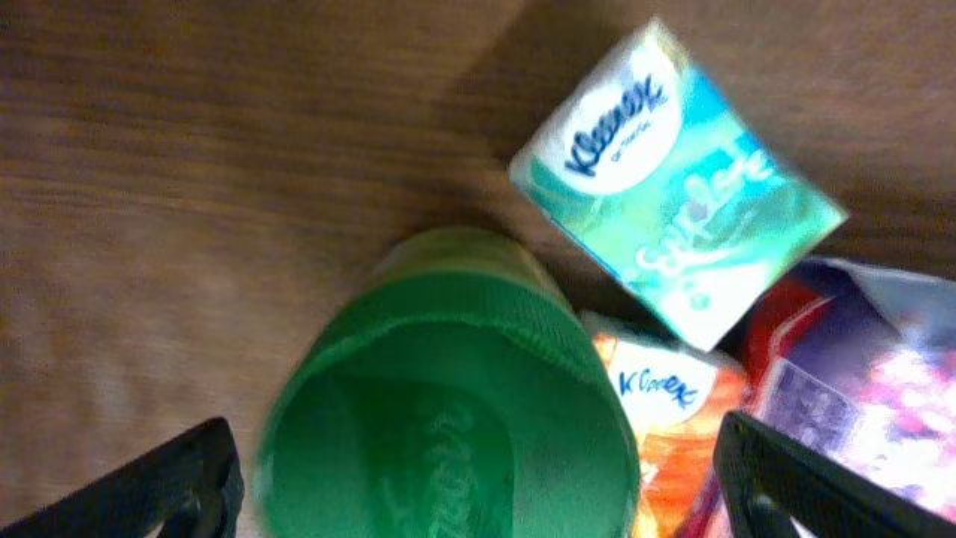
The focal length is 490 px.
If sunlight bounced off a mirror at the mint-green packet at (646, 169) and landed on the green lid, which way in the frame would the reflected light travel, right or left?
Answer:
Left.
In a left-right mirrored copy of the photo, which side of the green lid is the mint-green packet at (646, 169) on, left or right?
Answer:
Left.
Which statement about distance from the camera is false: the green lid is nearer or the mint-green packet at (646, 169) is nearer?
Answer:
The mint-green packet is nearer.
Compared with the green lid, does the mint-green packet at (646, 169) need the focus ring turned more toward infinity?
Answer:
Yes.
